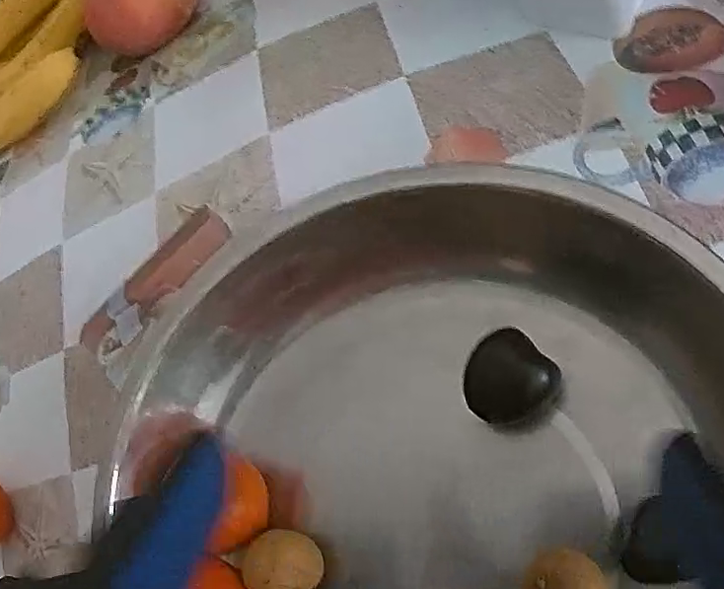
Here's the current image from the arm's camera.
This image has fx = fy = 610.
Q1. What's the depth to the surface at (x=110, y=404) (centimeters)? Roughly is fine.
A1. 25 cm

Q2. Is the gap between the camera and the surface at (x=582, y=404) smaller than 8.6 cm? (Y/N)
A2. N

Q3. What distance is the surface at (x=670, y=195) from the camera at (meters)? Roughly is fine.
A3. 0.19 m

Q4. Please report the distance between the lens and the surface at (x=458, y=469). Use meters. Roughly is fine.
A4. 0.19 m

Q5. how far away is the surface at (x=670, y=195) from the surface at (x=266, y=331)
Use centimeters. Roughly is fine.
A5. 15 cm

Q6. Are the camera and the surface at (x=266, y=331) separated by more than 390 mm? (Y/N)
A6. N

